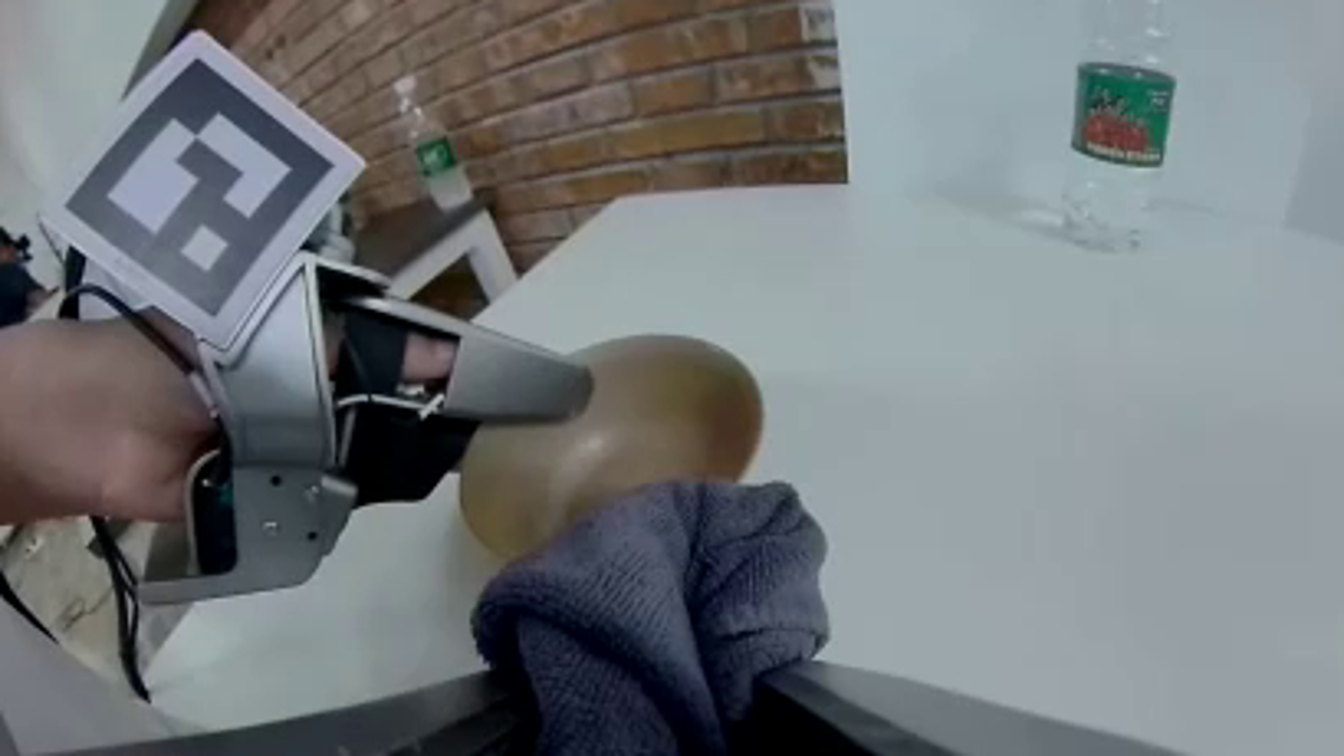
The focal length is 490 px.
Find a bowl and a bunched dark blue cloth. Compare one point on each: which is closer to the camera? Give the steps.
Bowl: pixel (639, 428), depth ≈ 21.7 cm
Bunched dark blue cloth: pixel (655, 652), depth ≈ 8.5 cm
Comparison: 8.5 < 21.7
Answer: bunched dark blue cloth
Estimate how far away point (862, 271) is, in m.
0.305
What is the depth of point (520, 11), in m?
0.563
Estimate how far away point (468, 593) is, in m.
0.196
